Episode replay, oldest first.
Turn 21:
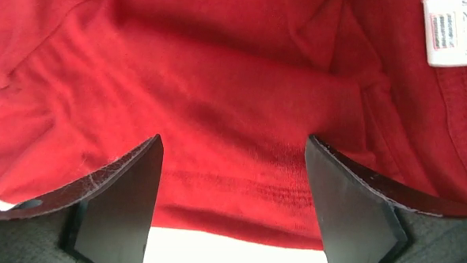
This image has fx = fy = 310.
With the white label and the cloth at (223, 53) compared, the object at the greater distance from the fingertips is the white label.
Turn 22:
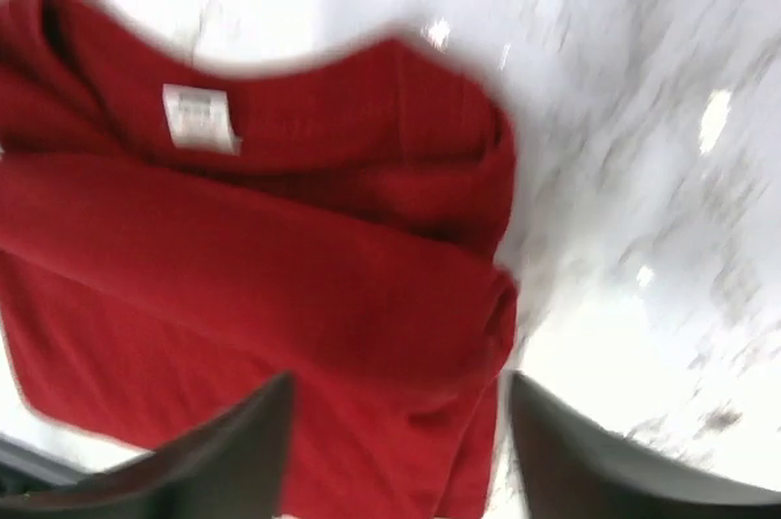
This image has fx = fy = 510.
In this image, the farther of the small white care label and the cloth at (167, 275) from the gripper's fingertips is the small white care label.
